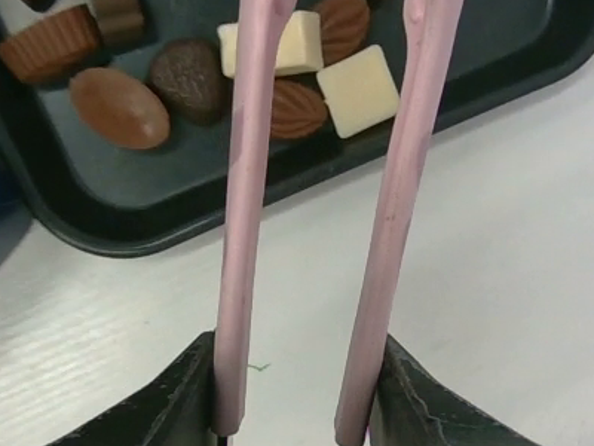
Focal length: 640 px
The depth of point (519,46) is 27 cm.
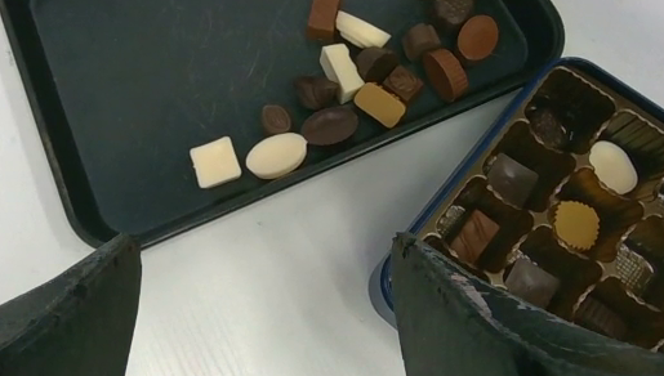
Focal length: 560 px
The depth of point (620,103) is 33 cm.
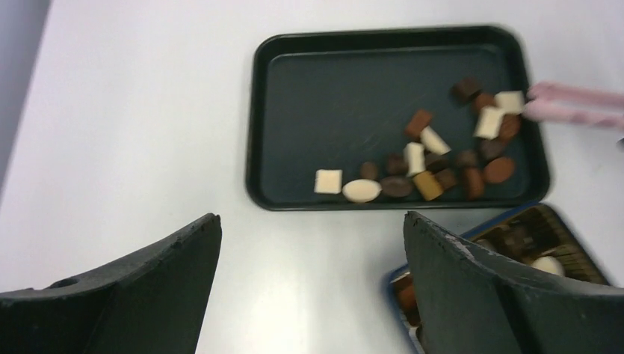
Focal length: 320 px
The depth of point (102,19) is 50 cm.
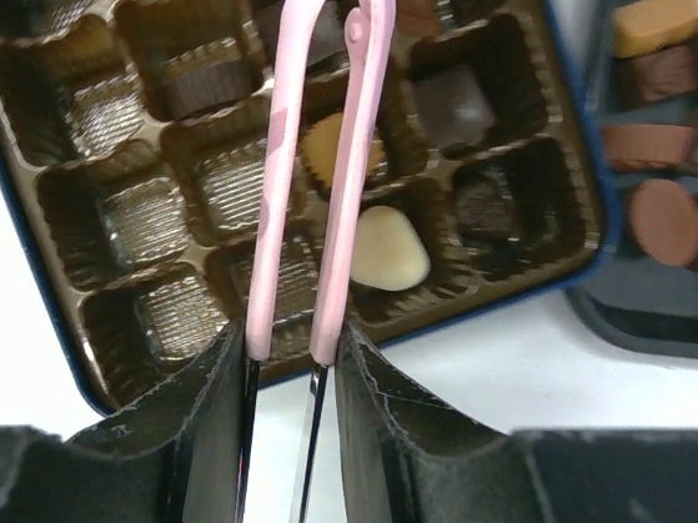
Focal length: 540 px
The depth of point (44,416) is 22 cm.
